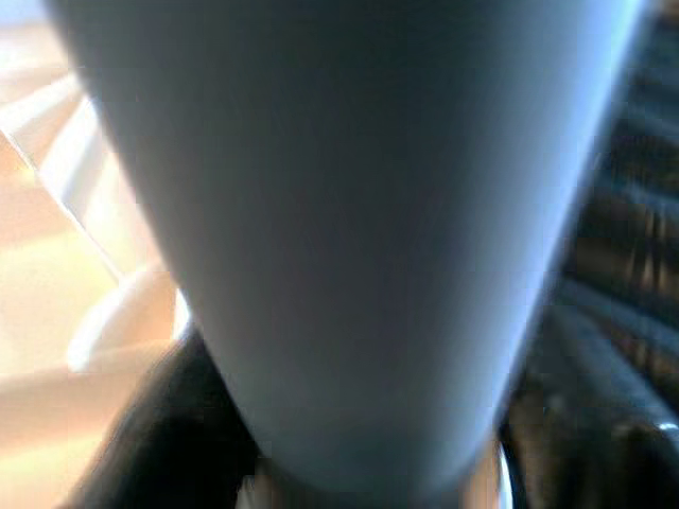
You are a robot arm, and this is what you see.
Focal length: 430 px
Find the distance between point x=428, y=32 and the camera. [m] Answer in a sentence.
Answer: Along the camera's viewing axis, point x=428, y=32 is 0.038 m out.
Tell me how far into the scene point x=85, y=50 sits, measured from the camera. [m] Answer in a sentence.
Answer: The distance between the camera and point x=85, y=50 comes out to 0.044 m.
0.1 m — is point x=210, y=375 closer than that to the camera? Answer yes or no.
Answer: Yes
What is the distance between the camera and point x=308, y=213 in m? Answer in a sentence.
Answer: The depth of point x=308, y=213 is 0.048 m.
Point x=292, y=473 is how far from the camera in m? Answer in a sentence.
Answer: Point x=292, y=473 sits 0.061 m from the camera.
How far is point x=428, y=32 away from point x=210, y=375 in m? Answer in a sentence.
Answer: The distance of point x=428, y=32 from point x=210, y=375 is about 0.051 m.
